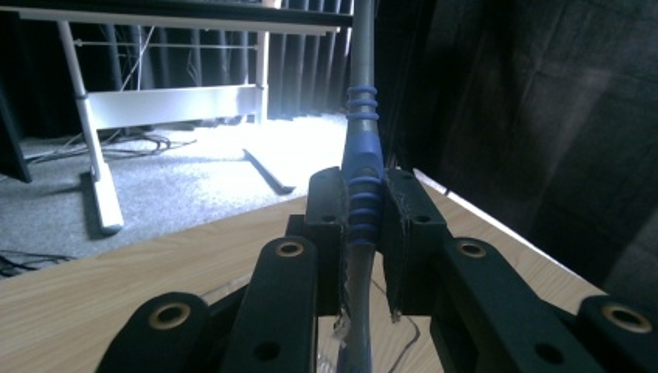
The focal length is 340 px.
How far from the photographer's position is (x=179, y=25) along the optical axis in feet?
3.275

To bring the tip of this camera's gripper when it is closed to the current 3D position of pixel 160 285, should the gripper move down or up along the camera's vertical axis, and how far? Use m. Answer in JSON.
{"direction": "down", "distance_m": 0.089}

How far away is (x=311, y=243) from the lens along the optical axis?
2.93 inches

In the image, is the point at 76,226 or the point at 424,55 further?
the point at 424,55

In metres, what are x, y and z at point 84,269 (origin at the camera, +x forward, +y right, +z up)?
(0.333, -0.244, -0.082)

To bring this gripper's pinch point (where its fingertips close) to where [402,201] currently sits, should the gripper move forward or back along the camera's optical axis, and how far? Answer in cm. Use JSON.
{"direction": "back", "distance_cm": 2.8}

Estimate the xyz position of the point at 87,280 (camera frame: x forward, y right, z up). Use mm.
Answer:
(323, -234, -91)

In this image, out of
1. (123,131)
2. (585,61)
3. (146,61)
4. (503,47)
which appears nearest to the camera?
(585,61)

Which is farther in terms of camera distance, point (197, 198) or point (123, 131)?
point (123, 131)

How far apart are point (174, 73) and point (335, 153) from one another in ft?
3.207

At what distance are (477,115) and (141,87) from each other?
1591 mm

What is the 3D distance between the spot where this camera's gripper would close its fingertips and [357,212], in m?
0.016

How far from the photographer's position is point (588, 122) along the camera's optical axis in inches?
41.53

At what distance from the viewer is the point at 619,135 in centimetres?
100.1

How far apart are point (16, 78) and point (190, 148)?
0.772 metres

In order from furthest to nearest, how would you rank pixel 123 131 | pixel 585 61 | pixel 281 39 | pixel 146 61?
1. pixel 281 39
2. pixel 123 131
3. pixel 146 61
4. pixel 585 61

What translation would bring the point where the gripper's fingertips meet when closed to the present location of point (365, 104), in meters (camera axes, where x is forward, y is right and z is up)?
(-0.004, 0.002, 0.034)

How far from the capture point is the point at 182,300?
0.198ft

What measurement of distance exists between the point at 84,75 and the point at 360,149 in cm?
191.4

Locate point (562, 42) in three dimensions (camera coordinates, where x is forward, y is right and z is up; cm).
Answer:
(106.3, 74.3, 45.8)

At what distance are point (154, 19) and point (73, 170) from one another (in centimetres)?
100.9

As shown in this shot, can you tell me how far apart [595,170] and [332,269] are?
1.303 metres

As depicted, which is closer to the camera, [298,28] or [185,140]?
[298,28]

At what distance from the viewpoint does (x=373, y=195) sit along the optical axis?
9.8 centimetres

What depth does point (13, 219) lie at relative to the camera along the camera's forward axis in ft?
3.977

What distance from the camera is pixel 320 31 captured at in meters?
1.227

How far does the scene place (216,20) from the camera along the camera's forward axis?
2.980ft
